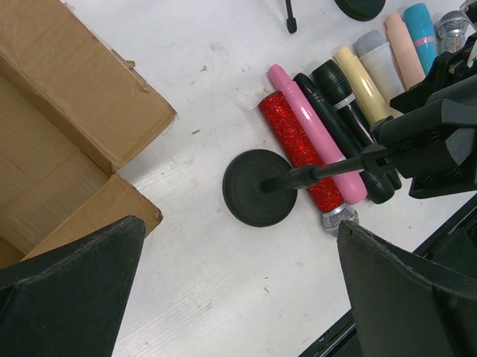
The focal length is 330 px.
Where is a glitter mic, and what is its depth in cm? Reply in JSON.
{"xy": [275, 110], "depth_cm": 46.0}
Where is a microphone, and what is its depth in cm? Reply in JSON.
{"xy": [373, 47], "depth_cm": 52.5}
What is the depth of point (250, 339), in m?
0.450
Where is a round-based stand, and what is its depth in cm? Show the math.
Pixel: (260, 208)
Edge pixels: (250, 150), (268, 226)
Apparent size = √((268 - 250)² + (226 - 150)²) = 78 px
Real size ≈ 10.8 cm
Distance = focal length · real size / apparent size = 330 · 10.8 / 78 = 45.7 cm
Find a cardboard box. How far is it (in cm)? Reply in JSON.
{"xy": [23, 115], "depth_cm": 37.7}
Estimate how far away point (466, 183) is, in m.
0.172
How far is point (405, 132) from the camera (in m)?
0.185
